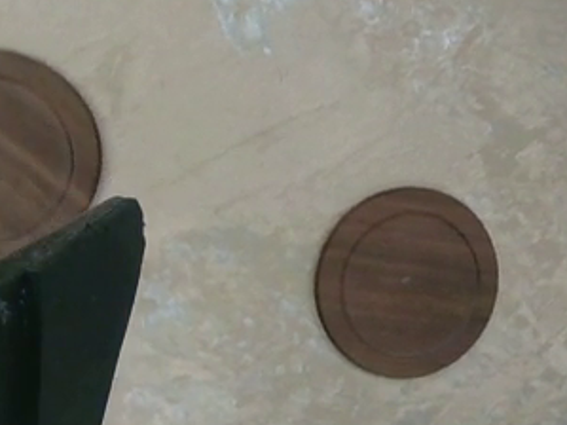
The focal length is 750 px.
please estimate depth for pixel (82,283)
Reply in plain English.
Roughly 0.125 m.
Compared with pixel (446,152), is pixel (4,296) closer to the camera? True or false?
true
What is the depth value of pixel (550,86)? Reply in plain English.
0.358 m, roughly.
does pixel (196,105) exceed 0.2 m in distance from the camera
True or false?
true
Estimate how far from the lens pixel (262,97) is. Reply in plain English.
I'd estimate 0.337 m.
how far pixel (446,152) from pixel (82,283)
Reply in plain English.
That's roughly 0.257 m.
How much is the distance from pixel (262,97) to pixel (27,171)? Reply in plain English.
About 0.103 m.
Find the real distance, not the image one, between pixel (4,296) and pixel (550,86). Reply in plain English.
Around 0.317 m.
